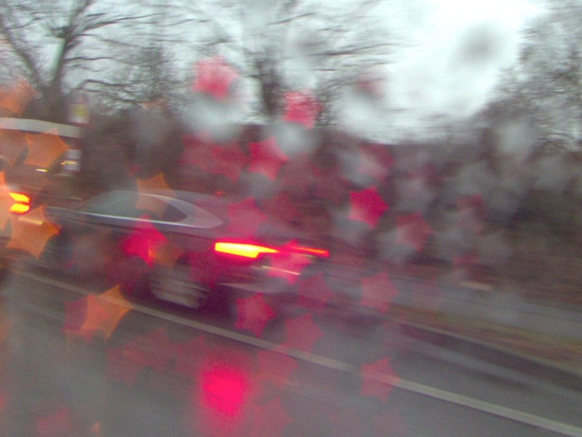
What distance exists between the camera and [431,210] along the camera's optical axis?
14.1 m

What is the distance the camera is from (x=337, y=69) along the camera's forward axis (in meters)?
20.7

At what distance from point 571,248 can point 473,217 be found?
2.29 m

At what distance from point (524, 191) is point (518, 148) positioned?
1011 millimetres

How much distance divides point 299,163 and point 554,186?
8.96 meters

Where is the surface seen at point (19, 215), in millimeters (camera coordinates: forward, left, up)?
(6698, 2739, 37)

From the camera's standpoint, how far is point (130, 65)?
1002 inches

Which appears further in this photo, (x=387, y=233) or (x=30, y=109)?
(x=30, y=109)

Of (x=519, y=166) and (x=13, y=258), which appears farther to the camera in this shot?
(x=519, y=166)

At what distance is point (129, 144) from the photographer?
24.0 m

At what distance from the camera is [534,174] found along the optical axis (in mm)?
13083

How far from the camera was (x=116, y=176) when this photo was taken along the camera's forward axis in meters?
21.3

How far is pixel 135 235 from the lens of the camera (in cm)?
822

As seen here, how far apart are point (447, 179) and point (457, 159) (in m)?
1.19

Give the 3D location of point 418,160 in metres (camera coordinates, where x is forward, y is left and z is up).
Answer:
(14.48, -3.08, 1.33)

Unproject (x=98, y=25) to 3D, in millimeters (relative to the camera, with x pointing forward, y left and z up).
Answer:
(20986, 6213, 6056)

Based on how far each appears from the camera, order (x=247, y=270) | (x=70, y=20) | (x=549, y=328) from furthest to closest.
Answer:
(x=70, y=20) > (x=549, y=328) > (x=247, y=270)

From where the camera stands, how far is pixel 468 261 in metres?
11.6

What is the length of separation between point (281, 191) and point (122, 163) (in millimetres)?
7195

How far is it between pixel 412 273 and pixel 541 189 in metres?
3.63

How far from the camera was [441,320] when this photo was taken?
7.82m

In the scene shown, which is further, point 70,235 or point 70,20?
point 70,20

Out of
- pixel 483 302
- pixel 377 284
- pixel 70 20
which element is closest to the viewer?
pixel 483 302
